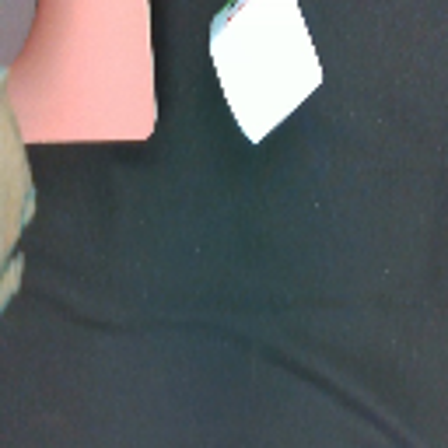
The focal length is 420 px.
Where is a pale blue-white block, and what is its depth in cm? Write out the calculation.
Pixel: (267, 64)
Opposite edges: (221, 79), (310, 46)
Size in pixels = sqrt((310 - 221)^2 + (79 - 46)^2) = 95 px
Real size ≈ 4.9 cm
Distance = focal length * real size / size in pixels = 420 * 4.9 / 95 = 21.7 cm
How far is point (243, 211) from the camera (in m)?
0.310
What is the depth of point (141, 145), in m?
0.293
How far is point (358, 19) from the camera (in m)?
0.273
